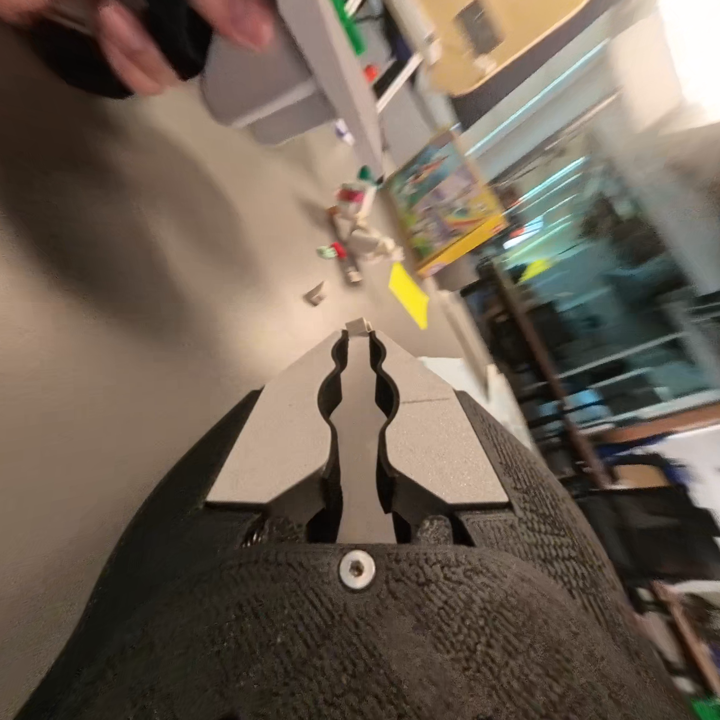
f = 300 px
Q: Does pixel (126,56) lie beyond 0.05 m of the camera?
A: Yes.
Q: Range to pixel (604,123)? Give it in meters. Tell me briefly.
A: 4.047 m.
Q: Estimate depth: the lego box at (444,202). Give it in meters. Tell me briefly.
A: 0.479 m from the camera.
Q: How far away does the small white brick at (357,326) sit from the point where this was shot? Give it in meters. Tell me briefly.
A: Around 0.147 m.
